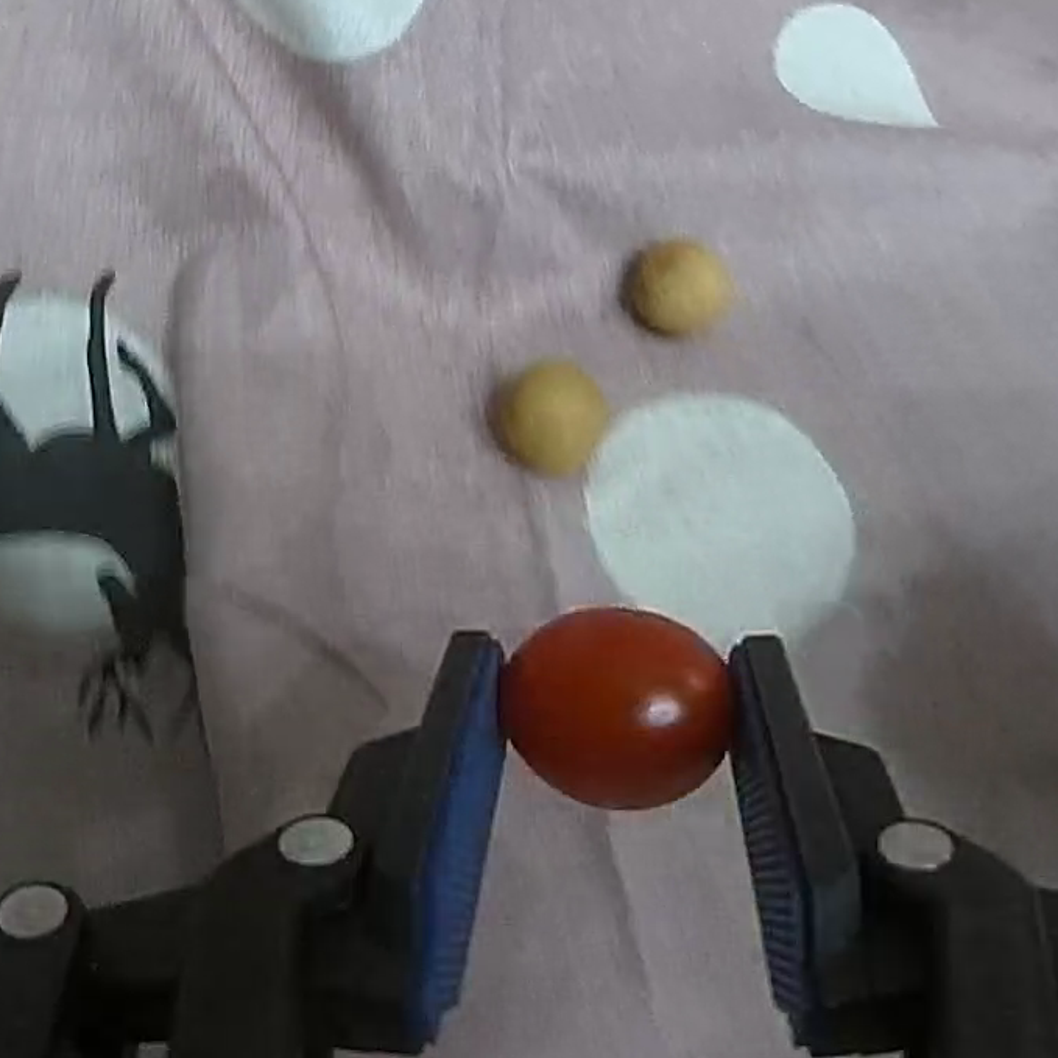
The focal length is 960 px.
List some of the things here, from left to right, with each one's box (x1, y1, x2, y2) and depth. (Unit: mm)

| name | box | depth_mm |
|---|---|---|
| small yellow ball | [492, 360, 609, 478] | 224 |
| small yellow ball | [625, 238, 735, 338] | 255 |

